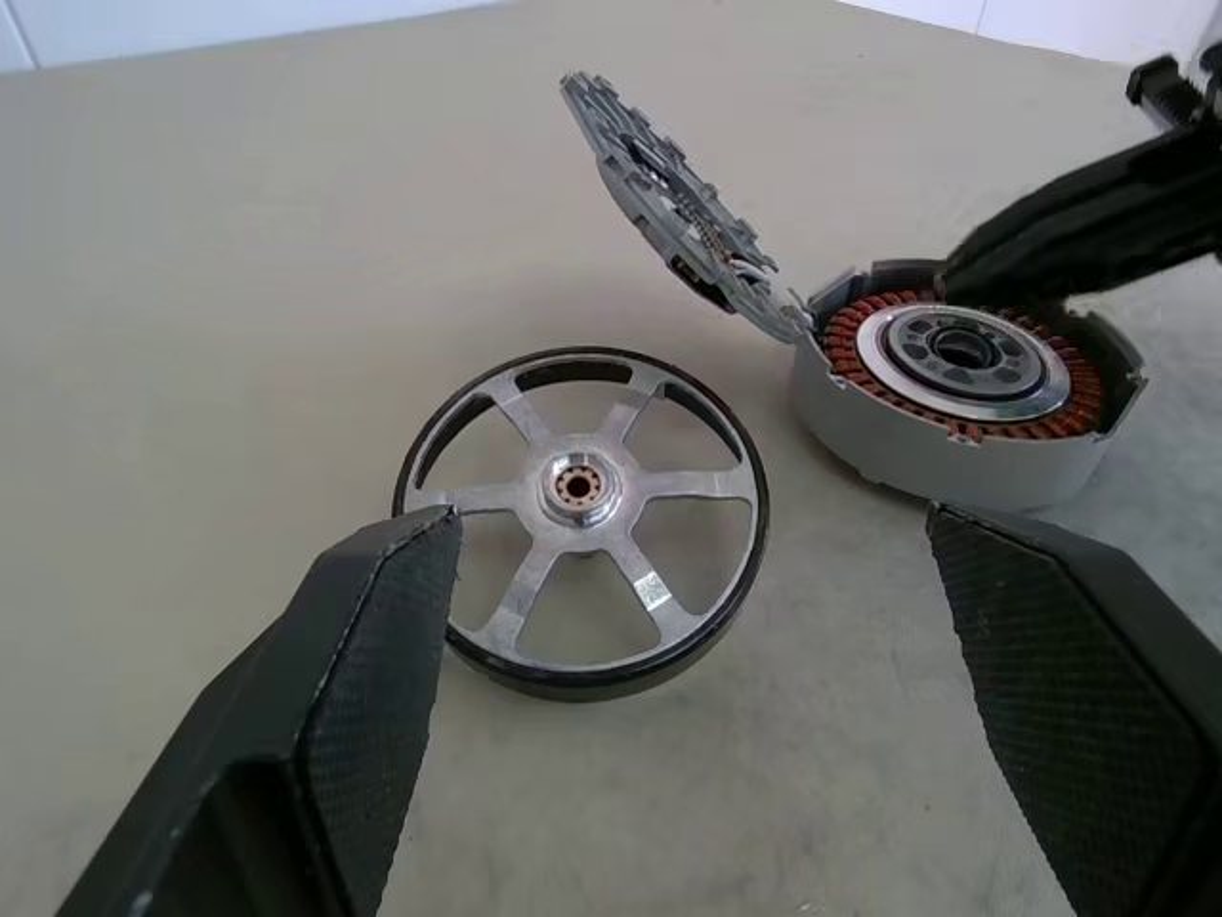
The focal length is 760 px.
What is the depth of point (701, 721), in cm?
16.1
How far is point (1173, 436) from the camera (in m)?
0.23
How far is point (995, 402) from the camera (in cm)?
19.6
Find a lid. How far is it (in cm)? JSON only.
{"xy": [711, 249], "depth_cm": 18.8}
